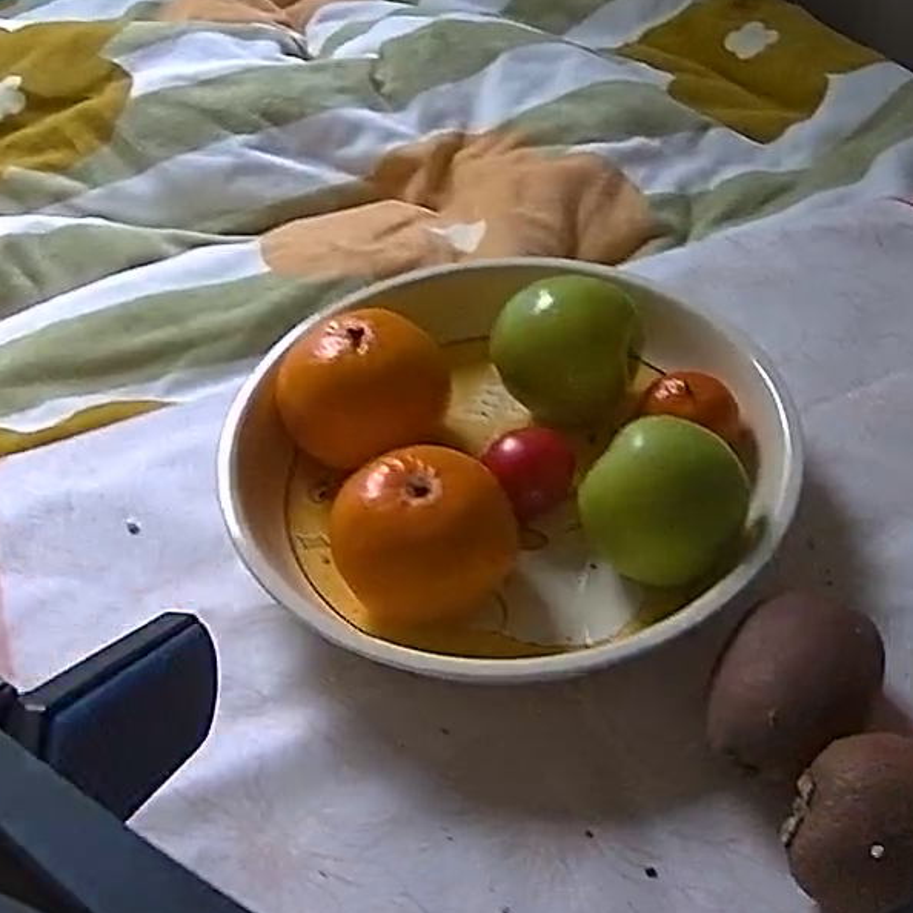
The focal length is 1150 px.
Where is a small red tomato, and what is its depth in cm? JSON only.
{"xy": [680, 395], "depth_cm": 40.0}
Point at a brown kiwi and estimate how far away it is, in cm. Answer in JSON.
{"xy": [800, 673], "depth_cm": 31.4}
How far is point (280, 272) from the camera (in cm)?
78.2
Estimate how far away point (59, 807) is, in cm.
7.5
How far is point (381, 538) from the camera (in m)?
0.341
